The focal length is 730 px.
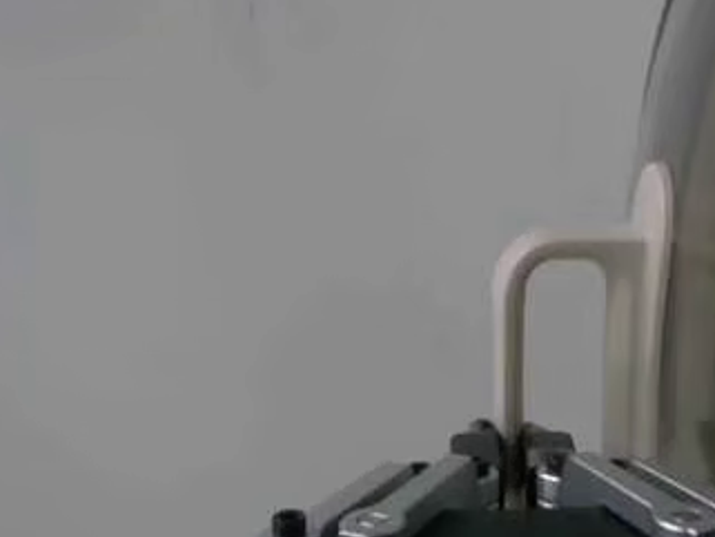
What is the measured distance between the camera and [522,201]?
487 mm

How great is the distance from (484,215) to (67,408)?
326mm

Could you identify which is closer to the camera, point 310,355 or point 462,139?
point 462,139

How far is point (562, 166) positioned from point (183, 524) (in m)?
0.38

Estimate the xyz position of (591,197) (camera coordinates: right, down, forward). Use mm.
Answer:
(159, -48, 479)

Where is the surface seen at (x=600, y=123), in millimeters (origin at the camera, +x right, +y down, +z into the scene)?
(162, -97, 471)

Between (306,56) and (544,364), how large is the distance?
264 millimetres

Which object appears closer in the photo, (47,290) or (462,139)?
(462,139)

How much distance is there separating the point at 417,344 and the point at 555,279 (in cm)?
10.6

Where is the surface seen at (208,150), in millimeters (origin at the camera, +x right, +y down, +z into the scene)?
(-97, -79, 509)

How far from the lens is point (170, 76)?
50.4cm

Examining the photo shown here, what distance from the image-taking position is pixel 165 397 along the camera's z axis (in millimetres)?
544

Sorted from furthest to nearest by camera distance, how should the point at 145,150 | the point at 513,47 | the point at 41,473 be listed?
the point at 41,473, the point at 145,150, the point at 513,47

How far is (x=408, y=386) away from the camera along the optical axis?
1.702 feet

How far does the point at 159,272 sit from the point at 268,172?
104 millimetres

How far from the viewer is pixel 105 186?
1.717ft

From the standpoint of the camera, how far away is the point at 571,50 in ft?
1.53

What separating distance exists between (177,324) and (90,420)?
0.10 meters

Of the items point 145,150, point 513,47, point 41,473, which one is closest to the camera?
point 513,47

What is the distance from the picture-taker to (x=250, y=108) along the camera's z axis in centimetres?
50.0

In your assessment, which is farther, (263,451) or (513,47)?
(263,451)

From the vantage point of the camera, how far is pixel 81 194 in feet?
1.73

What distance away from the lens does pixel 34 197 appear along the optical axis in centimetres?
53.2
